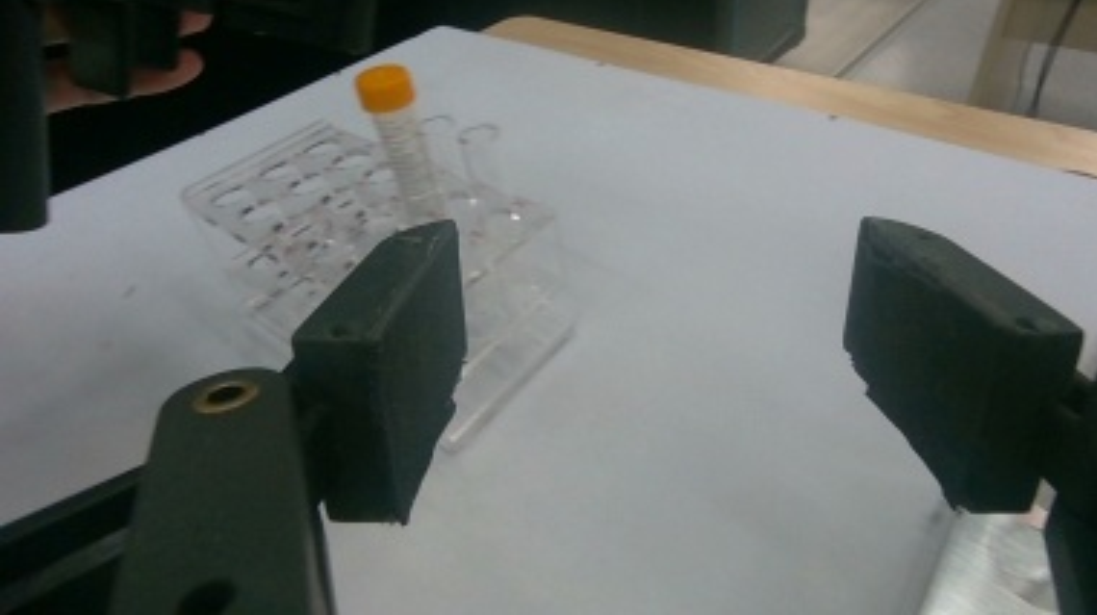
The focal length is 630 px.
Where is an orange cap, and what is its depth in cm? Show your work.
Location: (385, 82)
Opposite edges: (358, 95), (411, 81)
Apparent size = sqrt((411 - 358)^2 + (95 - 81)^2) = 55 px
Real size: about 2.0 cm
Depth = focal length * real size / apparent size = 630 * 2.0 / 55 = 22.9 cm
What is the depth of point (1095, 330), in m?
0.274
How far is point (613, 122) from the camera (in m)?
0.450
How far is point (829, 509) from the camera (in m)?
0.222
